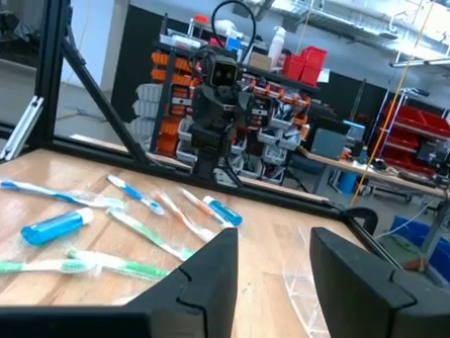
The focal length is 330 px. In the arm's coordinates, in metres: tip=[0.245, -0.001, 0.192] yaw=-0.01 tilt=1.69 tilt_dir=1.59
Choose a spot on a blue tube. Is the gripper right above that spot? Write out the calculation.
Blue tube: at (46, 231)
Going straight down, the gripper lands: below the image
Gap right in the image ≈ -0.215 m
Gap up in the image ≈ 0.270 m
Image right, in the arm's axes = (cos(yaw), sin(yaw)) = (cos(-0.01), sin(-0.01)) = (1.000, -0.010)
Image up, in the arm's axes = (-sin(yaw), cos(yaw)) = (0.010, 1.000)
Move = gap right · image right + gap up · image up = -0.215 · (1.000, -0.010) + 0.270 · (0.010, 1.000) = (-0.212, 0.272) m
Goal = tip + move = (0.245, -0.001) + (-0.212, 0.272) = (0.033, 0.271) m
Length of the move = √((-0.212)² + 0.272²) = 0.345 m
Lined up (within 0.02 m)? 0.345 ≥ 0.02, so no
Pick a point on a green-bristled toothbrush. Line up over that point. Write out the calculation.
Green-bristled toothbrush: at (126, 267)
Going straight down, the gripper lands: below the image
Gap right in the image ≈ -0.107 m
Gap up in the image ≈ 0.257 m
Image right, in the arm's axes = (cos(yaw), sin(yaw)) = (cos(-0.01), sin(-0.01)) = (1.000, -0.010)
Image up, in the arm's axes = (-sin(yaw), cos(yaw)) = (0.010, 1.000)
Move = gap right · image right + gap up · image up = -0.107 · (1.000, -0.010) + 0.257 · (0.010, 1.000) = (-0.104, 0.258) m
Goal = tip + move = (0.245, -0.001) + (-0.104, 0.258) = (0.141, 0.257) m
Length of the move = √((-0.104)² + 0.258²) = 0.278 m
Lined up already (within 0.02 m)? 0.278 ≥ 0.02, so no
